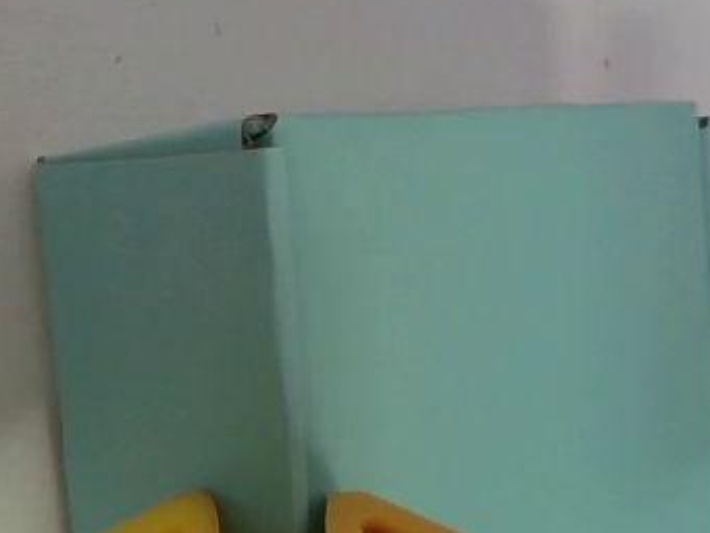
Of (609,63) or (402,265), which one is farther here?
(609,63)

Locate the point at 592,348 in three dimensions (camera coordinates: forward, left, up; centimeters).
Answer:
(15.0, -4.1, -1.4)

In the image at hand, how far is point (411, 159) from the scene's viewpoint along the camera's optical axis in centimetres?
10.5

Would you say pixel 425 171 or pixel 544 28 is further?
pixel 544 28

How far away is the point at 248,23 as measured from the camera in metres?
0.132

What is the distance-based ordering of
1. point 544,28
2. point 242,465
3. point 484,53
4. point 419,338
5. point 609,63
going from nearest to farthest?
point 242,465
point 419,338
point 484,53
point 544,28
point 609,63

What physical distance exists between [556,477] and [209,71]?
8.6 centimetres

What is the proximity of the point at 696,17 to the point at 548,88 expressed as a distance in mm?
141

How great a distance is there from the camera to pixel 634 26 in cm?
27.9

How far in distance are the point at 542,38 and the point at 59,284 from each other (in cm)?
16.3

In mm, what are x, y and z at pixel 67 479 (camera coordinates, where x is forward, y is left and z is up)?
(107, 39, -29)

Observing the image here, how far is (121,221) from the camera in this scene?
9.2 cm

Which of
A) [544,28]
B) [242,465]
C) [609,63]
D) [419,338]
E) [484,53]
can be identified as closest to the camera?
[242,465]

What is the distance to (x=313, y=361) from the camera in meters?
0.088

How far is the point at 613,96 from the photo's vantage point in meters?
0.268

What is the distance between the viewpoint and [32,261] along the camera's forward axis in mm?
103

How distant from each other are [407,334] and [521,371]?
32mm

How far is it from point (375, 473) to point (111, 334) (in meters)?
0.036

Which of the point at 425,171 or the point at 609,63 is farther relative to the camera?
the point at 609,63

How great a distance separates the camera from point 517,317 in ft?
0.419

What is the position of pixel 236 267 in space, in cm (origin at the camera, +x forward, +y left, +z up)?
(8.3, 1.2, 0.0)

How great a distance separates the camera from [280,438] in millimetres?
84

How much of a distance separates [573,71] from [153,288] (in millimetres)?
183
